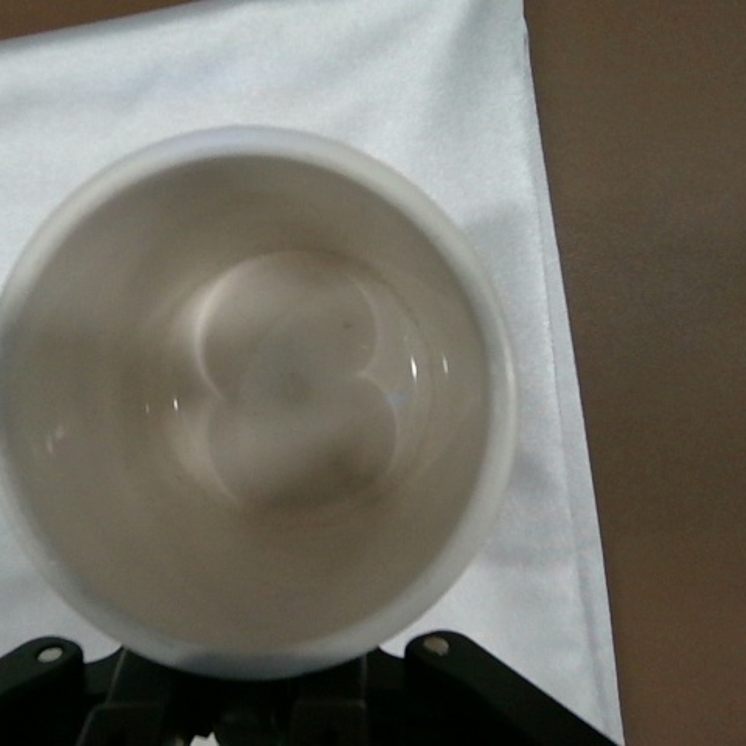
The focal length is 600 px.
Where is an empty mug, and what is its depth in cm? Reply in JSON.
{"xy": [247, 398], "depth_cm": 19.9}
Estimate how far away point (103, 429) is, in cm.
15.2
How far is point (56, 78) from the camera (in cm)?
23.7
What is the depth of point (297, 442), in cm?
19.7
